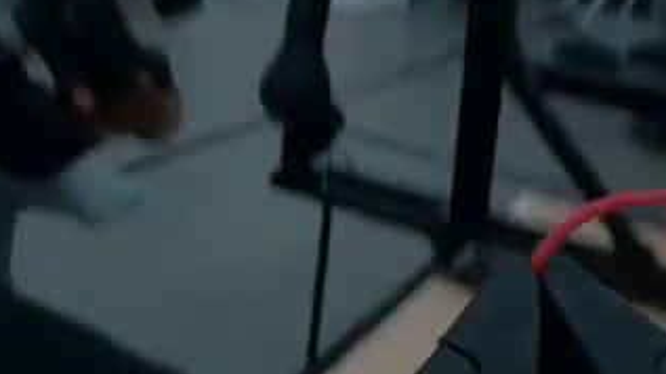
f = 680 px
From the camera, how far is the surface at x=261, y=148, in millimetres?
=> Roughly 3302 millimetres.
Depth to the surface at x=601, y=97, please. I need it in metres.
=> Its depth is about 1.024 metres.
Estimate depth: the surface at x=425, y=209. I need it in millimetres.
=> 821 millimetres or so.
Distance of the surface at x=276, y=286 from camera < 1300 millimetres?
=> no
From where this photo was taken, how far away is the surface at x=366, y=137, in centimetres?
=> It's about 341.6 centimetres away.
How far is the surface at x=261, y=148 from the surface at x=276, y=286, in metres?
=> They're about 1.200 metres apart.
